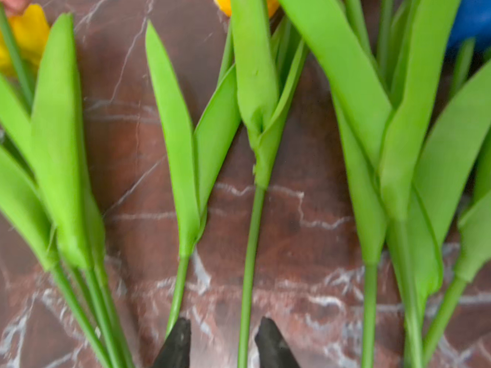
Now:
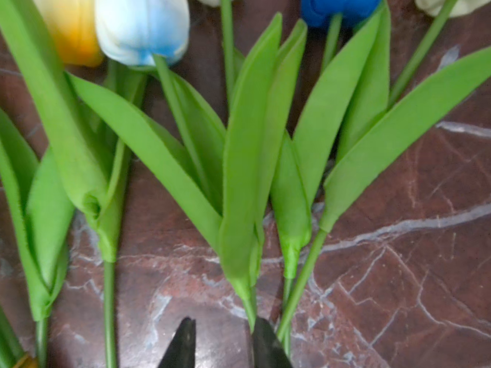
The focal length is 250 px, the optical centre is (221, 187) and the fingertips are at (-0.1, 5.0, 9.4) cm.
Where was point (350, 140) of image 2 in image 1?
out of view
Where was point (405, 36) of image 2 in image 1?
out of view
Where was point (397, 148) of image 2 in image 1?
out of view
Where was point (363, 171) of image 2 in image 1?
out of view
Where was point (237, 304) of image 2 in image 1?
[346, 354]
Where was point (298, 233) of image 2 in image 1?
[423, 278]
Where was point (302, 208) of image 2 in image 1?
[428, 248]
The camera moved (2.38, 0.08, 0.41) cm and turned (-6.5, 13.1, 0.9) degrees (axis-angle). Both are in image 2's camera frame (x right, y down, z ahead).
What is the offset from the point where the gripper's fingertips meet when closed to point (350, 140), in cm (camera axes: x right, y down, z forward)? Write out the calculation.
Same point in image 1: out of view, so can't triangulate
Depth ~ 11.8 cm
Right of the camera = (x - centre x) * depth / focal length = (350 - 221) * 11.8 / 250 = 6.1 cm
Down from the camera = (y - centre y) * depth / focal length = (140 - 187) * 11.8 / 250 = -2.2 cm
Offset = (right, down, depth) - fingertips = (6.1, -2.2, 11.8) - (-0.1, 5.0, 9.4) = (6.2, -7.2, 2.4) cm
If I closed now, would that point be between the fingertips? no
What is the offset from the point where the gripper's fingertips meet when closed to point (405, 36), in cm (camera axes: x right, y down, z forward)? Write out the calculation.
Same point in image 1: out of view, so can't triangulate
Depth ~ 13.1 cm
Right of the camera ~ 9.7 cm
Down from the camera ~ -7.4 cm
Offset = (right, down, depth) - fingertips = (9.7, -7.4, 13.1) - (-0.1, 5.0, 9.4) = (9.8, -12.4, 3.7) cm
If I closed now, would that point be between the fingertips? no
